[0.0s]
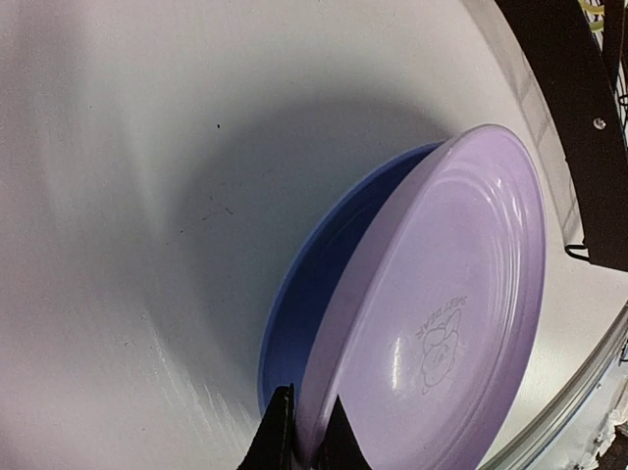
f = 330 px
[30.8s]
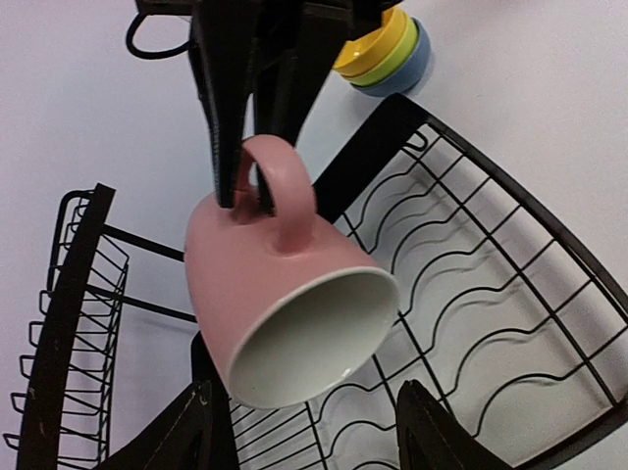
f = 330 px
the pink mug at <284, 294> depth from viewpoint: 10 cm
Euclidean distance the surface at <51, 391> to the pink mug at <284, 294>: 13 cm
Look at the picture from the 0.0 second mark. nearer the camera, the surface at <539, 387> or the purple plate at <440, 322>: the purple plate at <440, 322>
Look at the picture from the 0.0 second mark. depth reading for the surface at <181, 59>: 11 cm
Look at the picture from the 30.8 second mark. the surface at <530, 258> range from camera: 19 cm
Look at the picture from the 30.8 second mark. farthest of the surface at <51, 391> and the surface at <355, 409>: the surface at <355, 409>
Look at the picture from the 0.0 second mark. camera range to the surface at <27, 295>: 10 cm
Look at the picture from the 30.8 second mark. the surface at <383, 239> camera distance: 30 cm
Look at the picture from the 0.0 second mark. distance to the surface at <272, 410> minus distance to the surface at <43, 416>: -3 cm
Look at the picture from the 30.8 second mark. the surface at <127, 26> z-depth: 52 cm
